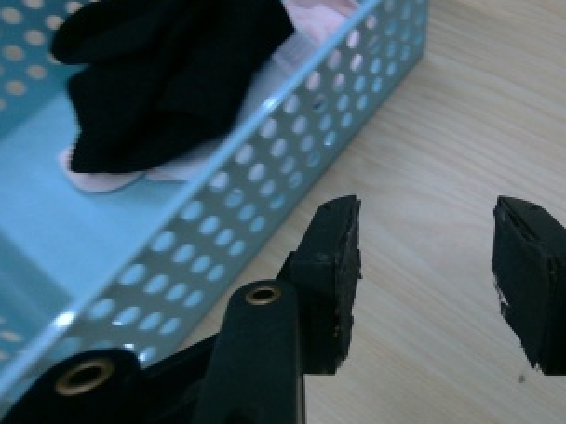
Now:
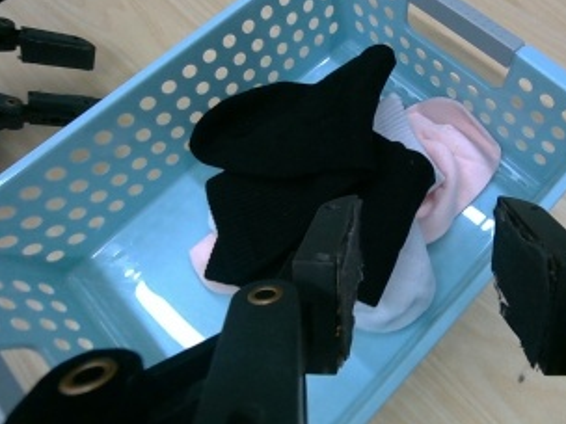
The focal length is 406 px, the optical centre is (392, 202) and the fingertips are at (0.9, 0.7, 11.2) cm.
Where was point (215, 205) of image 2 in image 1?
[79, 103]
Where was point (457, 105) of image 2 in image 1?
out of view
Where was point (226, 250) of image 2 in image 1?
[91, 142]
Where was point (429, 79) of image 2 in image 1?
out of view
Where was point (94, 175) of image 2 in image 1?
out of view
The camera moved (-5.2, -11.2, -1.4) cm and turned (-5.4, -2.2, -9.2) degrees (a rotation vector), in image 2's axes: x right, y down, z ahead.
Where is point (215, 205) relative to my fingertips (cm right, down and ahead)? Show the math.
In image 1: (79, 103)
Lens distortion: small
Without the rotation = (79, 103) rotated by (5.4, 2.2, 9.2) degrees = (116, 16)
Disparity in y = 16 - 205 = -189 px
Pixels from centre = 16 - 202 = -186 px
Depth = (focal length × move down - pixels from centre × move ahead) / disparity = (406 × (-11.2) - (-186) × (-1.4)) / (-189) = (-4547.2 - 260.4) / (-189) = -4807.6 / (-189) = 25.4 cm
Right of the camera = (x - centre x) × depth / focal length = (215 - 392) × 25.4 / 406 = -11.1 cm
Down from the camera = (y - centre y) × depth / focal length = (205 - 202) × 25.4 / 406 = 0.2 cm
From the fingertips = (right, down, depth) - fingertips = (-11.1, 0.2, 25.4) - (0.9, 0.7, 11.2) = (-12.0, -0.5, 14.2) cm
Would the fingertips close on that exact spot? no
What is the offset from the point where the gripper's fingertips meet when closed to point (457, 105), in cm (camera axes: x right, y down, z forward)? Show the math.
In image 1: out of view, so can't triangulate
Estimated depth ≈ 27.7 cm
Right of the camera = (x - centre x) × depth / focal length = (457 - 392) × 27.7 / 406 = 4.4 cm
Down from the camera = (y - centre y) × depth / focal length = (105 - 202) × 27.7 / 406 = -6.6 cm
From the fingertips = (right, down, depth) - fingertips = (4.4, -6.6, 27.7) - (0.9, 0.7, 11.2) = (3.5, -7.3, 16.5) cm
Would the fingertips close on that exact spot? no
